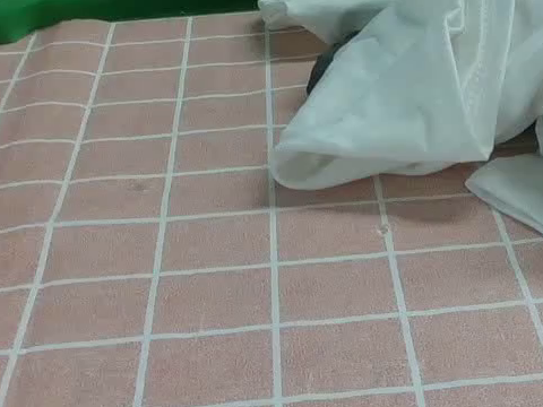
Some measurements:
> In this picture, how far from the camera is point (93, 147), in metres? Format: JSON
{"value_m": 0.507}
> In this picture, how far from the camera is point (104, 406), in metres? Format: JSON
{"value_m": 0.354}
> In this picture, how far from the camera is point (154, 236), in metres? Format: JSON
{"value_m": 0.437}
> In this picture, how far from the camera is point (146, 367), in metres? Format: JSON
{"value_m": 0.368}
